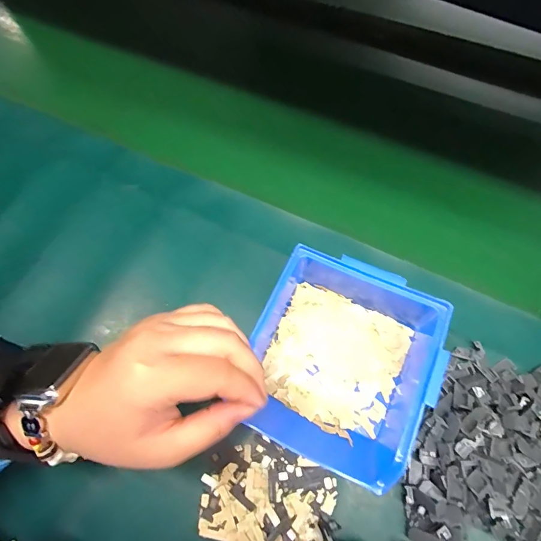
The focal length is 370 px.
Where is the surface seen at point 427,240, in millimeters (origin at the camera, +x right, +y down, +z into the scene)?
(162, -31, 378)

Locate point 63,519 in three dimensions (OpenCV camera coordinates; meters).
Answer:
(-0.156, 0.187, 0.277)

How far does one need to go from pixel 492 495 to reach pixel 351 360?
12.8 cm

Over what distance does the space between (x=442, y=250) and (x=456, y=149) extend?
0.688 feet

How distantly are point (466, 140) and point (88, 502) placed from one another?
1.886ft

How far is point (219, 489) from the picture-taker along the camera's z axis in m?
0.275

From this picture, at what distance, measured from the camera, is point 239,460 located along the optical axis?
0.282 meters

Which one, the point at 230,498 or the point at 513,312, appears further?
the point at 513,312

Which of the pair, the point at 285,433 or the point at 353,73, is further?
the point at 353,73

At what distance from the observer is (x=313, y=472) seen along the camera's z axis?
27.6 centimetres

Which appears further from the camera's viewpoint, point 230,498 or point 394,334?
point 394,334

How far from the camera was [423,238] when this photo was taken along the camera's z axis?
38.0 centimetres

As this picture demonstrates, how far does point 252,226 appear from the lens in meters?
0.372

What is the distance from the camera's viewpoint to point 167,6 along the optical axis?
60.4 cm

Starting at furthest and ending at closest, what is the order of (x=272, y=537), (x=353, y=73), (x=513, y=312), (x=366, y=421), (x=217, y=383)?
(x=353, y=73) → (x=513, y=312) → (x=366, y=421) → (x=272, y=537) → (x=217, y=383)

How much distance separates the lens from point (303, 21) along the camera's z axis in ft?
1.686

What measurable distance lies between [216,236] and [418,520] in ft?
0.954

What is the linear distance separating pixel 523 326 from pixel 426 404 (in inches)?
5.87

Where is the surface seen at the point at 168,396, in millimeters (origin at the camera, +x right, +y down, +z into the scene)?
(-50, 62, 180)

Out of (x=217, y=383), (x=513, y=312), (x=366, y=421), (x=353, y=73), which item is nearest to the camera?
(x=217, y=383)

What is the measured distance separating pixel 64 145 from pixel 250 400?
0.362 m

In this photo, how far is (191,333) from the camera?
20.3 centimetres

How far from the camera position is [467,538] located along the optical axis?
0.845 feet
